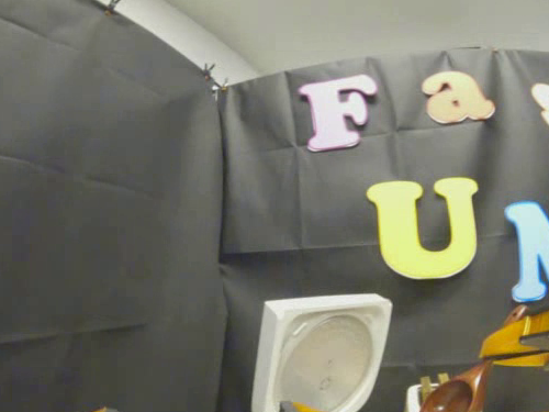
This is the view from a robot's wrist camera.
direct distance the surface at (317, 260)–the surface at (299, 6): 2.5 m
the surface at (344, 399) z distance from camera: 0.6 m
true distance the surface at (288, 98) to the surface at (227, 309): 1.0 m
distance between the surface at (226, 219) and the surface at (147, 226): 0.4 m
the surface at (227, 309) range from camera: 1.2 m
depth reading for the surface at (147, 226): 1.0 m
viewer distance to the surface at (288, 98): 1.4 m
depth reading for the surface at (226, 219): 1.3 m
